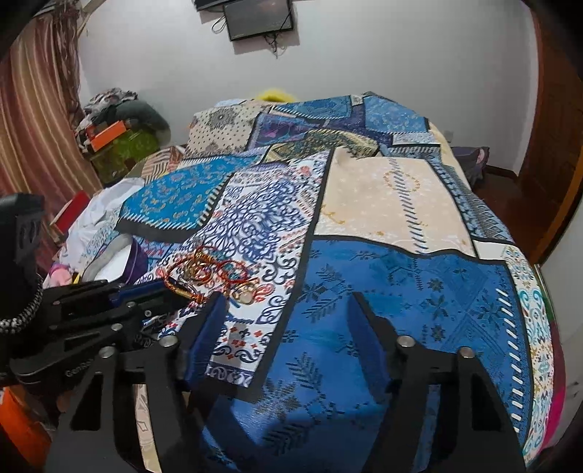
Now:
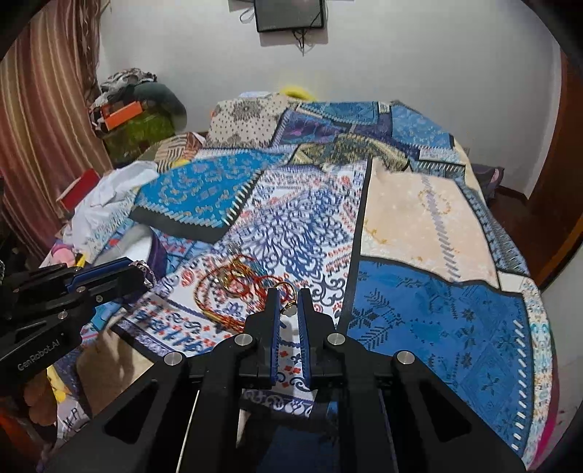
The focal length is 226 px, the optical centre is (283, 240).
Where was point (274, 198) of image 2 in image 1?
[242, 197]
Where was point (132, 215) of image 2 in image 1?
[117, 227]
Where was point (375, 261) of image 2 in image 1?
[329, 239]
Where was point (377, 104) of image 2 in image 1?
[349, 97]
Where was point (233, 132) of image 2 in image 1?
[210, 141]
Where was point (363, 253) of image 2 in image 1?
[316, 233]
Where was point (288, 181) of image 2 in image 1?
[256, 179]
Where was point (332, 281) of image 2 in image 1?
[285, 261]
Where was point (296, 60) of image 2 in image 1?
[270, 64]
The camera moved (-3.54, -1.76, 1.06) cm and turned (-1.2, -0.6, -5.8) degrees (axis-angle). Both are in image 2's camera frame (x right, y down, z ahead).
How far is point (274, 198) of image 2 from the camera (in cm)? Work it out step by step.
Match in image 1: (242, 197)
Lens distortion: small
Without the rotation = (242, 197) rotated by (1.2, 0.6, 5.8) degrees = (249, 188)
Shift in x = 249 - 274 = -25 px
Pixels from centre = 249 - 283 = -34 px
Depth = (focal length * move right - pixels from centre * move ahead) / shift = (226 * (-3.54) - (-34) * 1.06) / (-25) = (-800.04 - (-36.04)) / (-25) = -764 / (-25) = 30.6 cm
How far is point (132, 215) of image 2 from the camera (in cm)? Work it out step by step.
Match in image 1: (117, 227)
Lens distortion: too large to triangulate
Estimated depth: about 31.3 cm
